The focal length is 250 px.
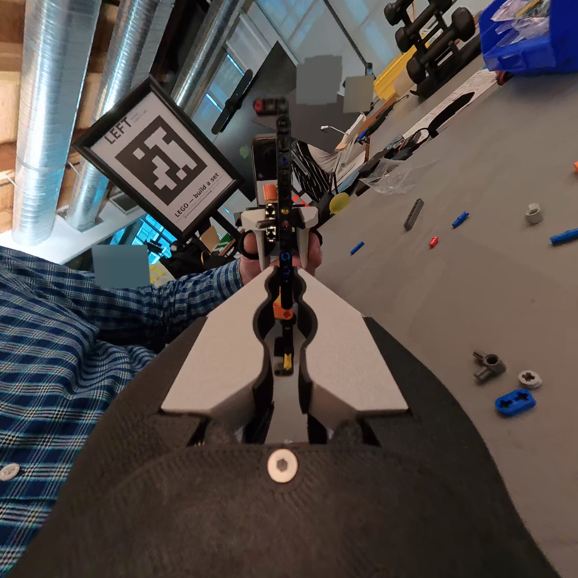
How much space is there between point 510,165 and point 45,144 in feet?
13.319

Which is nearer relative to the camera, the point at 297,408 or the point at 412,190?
the point at 297,408

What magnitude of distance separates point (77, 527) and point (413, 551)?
0.187 ft

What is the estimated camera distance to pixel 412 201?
0.355m

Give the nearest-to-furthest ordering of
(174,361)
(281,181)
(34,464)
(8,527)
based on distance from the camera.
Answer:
(174,361) → (281,181) → (8,527) → (34,464)

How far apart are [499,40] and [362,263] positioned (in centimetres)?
41.7

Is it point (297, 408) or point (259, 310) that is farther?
point (297, 408)

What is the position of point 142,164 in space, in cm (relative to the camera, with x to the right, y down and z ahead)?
(-36.1, -30.3, 61.6)

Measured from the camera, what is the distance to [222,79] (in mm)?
4377

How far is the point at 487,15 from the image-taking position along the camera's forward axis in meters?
0.382

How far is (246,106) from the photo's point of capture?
10.953ft

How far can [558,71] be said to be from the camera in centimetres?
30.1

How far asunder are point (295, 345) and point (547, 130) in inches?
13.17

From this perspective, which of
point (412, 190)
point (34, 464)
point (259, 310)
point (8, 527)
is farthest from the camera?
point (412, 190)

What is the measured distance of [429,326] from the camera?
0.611ft

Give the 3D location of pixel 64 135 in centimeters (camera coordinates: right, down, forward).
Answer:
(-255.6, -174.3, 284.9)

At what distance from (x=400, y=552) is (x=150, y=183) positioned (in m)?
0.755

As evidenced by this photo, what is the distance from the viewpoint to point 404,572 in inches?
1.46

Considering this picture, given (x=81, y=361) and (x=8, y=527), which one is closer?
(x=8, y=527)

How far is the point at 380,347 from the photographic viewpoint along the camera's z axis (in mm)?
82

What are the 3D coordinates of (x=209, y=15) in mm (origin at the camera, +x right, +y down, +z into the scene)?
(-1074, -3693, 3442)

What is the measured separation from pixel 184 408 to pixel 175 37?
5.688m

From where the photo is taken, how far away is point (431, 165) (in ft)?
1.296
